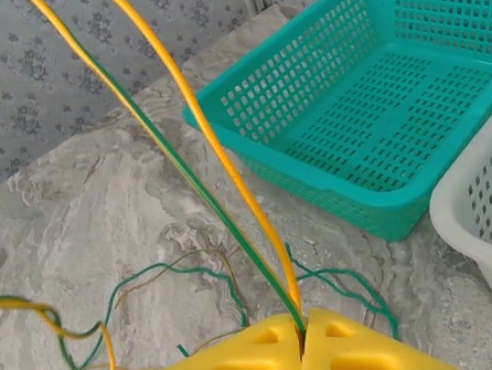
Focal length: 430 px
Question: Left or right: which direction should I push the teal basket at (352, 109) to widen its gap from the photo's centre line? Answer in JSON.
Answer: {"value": "right"}

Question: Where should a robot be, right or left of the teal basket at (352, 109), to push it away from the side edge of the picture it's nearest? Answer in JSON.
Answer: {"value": "right"}

